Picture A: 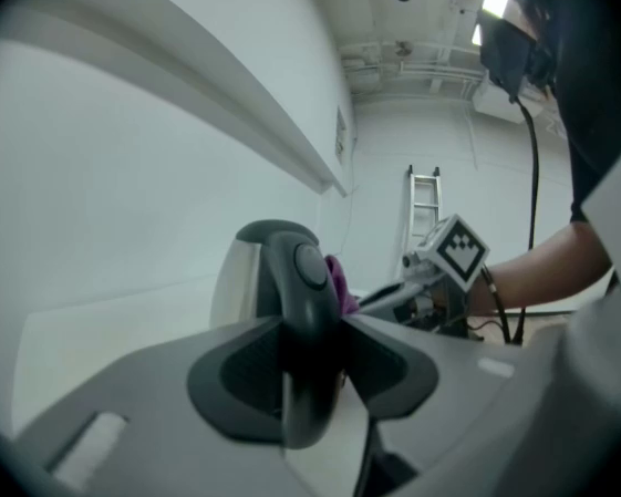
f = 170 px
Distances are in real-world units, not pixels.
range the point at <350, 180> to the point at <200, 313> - 1.93 meters.
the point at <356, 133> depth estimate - 1.87 meters.
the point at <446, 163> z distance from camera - 1.52 meters.
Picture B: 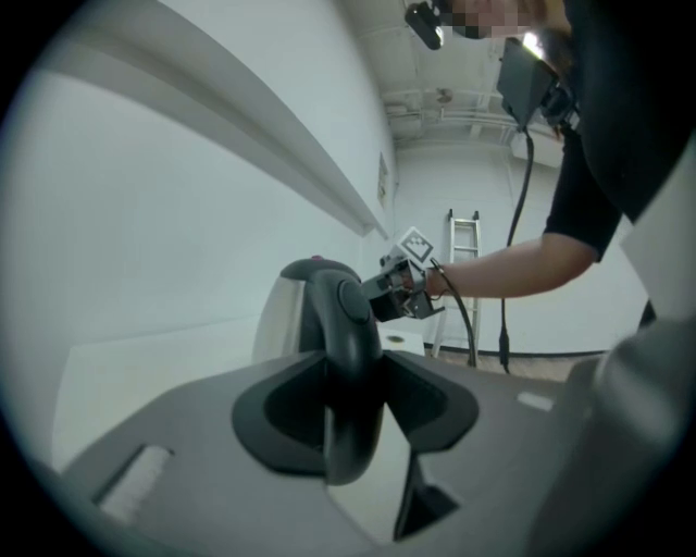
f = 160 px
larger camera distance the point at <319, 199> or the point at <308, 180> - The point at <319, 199>.
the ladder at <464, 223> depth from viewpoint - 1.65 meters.
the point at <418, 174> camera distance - 1.89 meters.
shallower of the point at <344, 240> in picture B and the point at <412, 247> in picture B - The point at <412, 247> in picture B.
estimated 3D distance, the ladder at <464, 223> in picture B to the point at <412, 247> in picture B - 1.94 meters.
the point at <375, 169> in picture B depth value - 1.19 meters.
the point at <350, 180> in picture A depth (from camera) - 1.88 meters.
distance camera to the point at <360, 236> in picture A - 1.98 meters.
